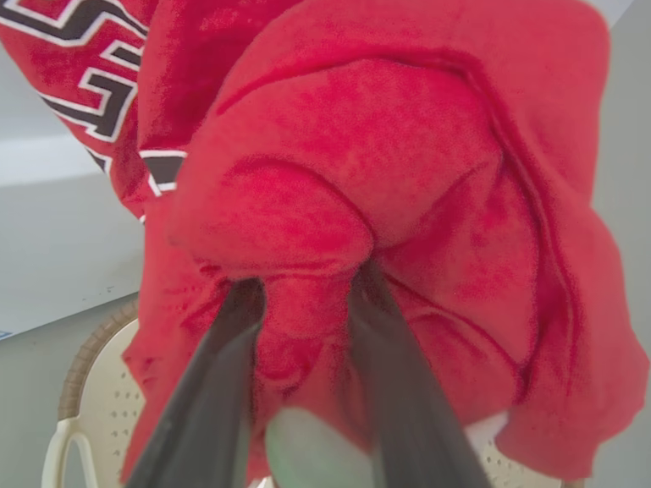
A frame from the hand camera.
distance camera the spot at pixel [99, 251] About 12 inches
Figure out whether the spot at pixel [1, 383] or the spot at pixel [72, 162] is nearer the camera. The spot at pixel [72, 162]
Which of these two is further from the camera: the spot at pixel [27, 173], the spot at pixel [649, 287]? The spot at pixel [649, 287]
What is the distance between the spot at pixel [610, 111] and the spot at pixel [1, 383], measured point to point? About 31 inches
